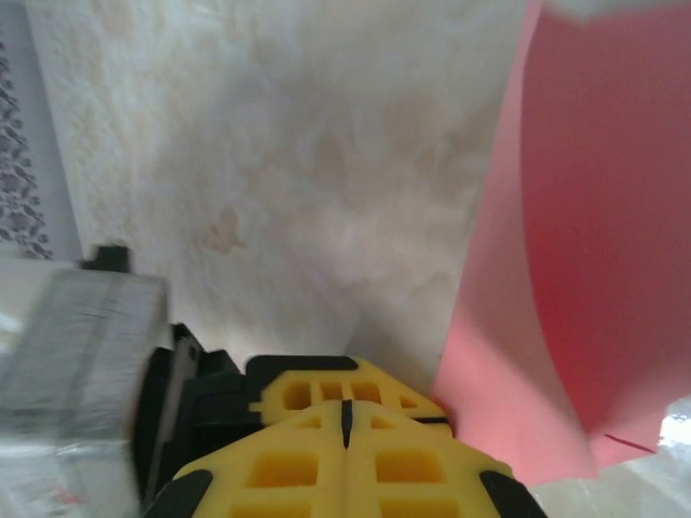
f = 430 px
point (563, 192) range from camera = 10.3cm
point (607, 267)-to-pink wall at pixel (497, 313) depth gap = 2.5cm
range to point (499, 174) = 11.8cm
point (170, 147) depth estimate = 29.8cm
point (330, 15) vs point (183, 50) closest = Point (330, 15)
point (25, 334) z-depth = 8.0cm
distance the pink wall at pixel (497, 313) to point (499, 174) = 4.0cm
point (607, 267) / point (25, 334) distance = 12.4cm
